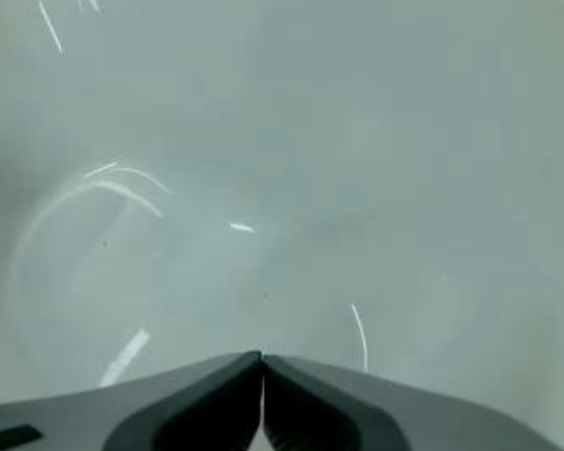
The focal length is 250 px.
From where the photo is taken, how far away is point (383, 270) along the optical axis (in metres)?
0.313

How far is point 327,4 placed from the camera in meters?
0.191

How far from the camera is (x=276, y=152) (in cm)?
34.1

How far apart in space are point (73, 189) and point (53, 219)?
88 mm

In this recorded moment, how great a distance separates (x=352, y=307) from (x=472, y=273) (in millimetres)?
154

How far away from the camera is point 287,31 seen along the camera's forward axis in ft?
0.744

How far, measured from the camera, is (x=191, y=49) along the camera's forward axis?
0.293 m

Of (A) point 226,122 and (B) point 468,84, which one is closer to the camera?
(B) point 468,84

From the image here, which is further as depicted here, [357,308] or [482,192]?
[357,308]

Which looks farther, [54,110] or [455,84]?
[54,110]

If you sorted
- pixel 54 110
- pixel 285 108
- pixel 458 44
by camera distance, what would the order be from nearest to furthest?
pixel 458 44
pixel 285 108
pixel 54 110

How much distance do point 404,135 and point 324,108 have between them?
0.299 feet

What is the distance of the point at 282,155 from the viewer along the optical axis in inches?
13.41

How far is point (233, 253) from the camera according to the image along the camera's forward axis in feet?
1.354

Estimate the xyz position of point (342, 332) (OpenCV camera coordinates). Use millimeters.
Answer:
(84, 144, 328)

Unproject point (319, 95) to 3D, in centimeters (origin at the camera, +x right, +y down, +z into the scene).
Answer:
(4.2, -14.2, 26.1)

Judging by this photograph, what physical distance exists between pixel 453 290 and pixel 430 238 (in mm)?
64

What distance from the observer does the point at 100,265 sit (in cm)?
41.1

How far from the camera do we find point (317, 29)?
0.698 feet

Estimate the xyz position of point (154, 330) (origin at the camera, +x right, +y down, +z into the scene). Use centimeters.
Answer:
(-20.3, 17.1, 35.9)

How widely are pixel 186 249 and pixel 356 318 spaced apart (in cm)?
29.6

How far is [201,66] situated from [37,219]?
54.6cm

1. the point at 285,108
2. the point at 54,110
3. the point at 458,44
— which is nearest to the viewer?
the point at 458,44
